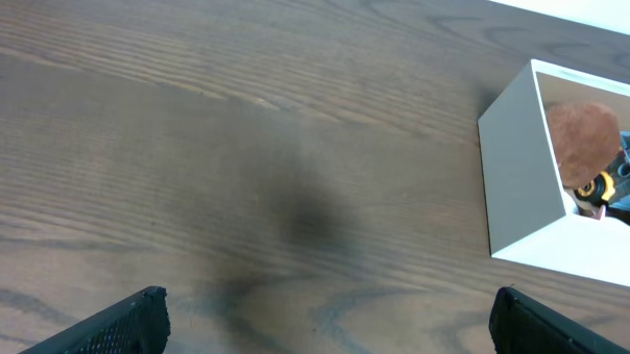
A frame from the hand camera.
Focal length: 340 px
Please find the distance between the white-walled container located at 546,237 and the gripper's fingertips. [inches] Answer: Distance from the claw tips to the white-walled container located at 546,237 is estimated at 10.6 in.
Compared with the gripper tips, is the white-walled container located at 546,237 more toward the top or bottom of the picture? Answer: The white-walled container located at 546,237 is nearer the top of the picture than the gripper tips.
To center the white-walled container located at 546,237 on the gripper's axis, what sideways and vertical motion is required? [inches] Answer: To center the white-walled container located at 546,237 on the tool axis, the gripper moves 7.5 in right and 3.7 in down.
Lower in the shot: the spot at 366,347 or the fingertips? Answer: In the shot, the spot at 366,347 appears lower than the fingertips.
